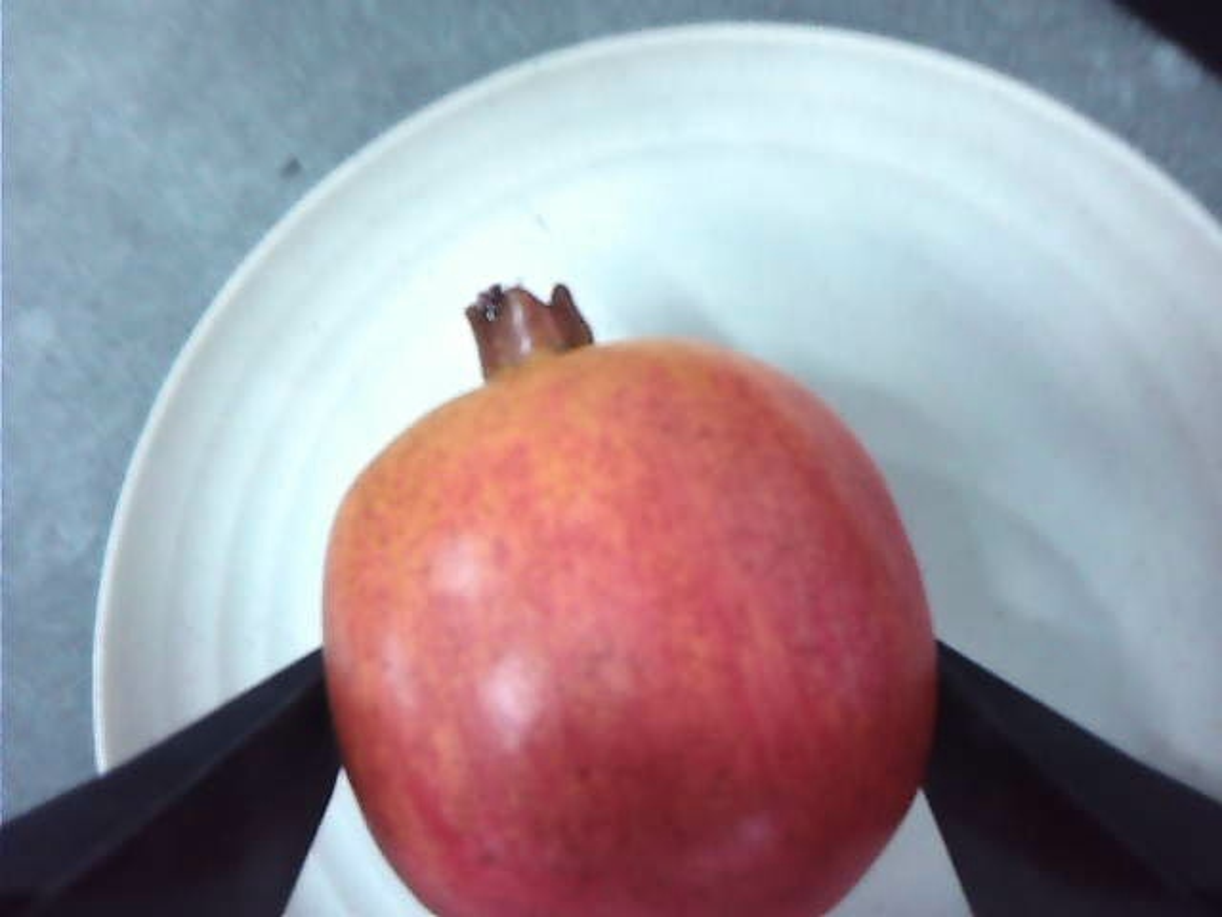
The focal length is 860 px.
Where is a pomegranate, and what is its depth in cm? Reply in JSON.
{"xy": [631, 639], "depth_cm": 7.8}
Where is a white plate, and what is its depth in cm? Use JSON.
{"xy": [863, 211], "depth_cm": 16.1}
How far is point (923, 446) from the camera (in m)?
0.157
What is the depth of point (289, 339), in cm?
17.3
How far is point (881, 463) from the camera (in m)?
0.157
